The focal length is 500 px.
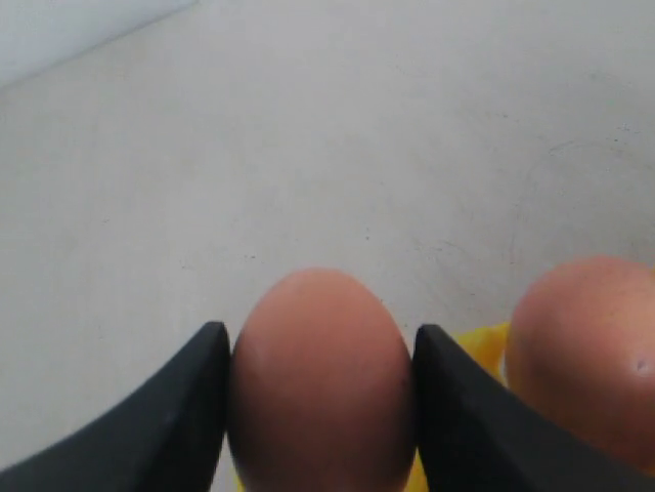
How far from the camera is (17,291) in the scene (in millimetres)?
285

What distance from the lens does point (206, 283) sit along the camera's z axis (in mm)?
249

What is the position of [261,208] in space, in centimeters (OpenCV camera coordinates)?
(-3.5, -0.9, 27.7)

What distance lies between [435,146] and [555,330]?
174 mm

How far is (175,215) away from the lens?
294 millimetres

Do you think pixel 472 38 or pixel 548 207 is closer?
pixel 548 207

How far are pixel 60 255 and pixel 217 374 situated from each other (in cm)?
23.5

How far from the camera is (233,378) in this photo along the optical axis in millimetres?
103

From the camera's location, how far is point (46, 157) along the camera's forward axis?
38.8 cm

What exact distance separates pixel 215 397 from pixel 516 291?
5.35 inches

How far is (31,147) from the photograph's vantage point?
0.408 m

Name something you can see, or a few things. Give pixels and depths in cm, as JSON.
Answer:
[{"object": "held egg", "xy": [322, 420], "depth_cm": 9.0}, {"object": "seated neighbour", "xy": [588, 359], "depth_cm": 10.6}]

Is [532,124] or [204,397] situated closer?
[204,397]

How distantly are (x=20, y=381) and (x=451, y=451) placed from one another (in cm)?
22.3

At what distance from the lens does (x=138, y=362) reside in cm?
22.6

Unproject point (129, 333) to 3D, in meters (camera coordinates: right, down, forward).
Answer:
(-0.093, 0.052, 0.240)

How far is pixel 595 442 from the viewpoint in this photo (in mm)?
105

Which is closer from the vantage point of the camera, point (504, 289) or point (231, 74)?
point (504, 289)
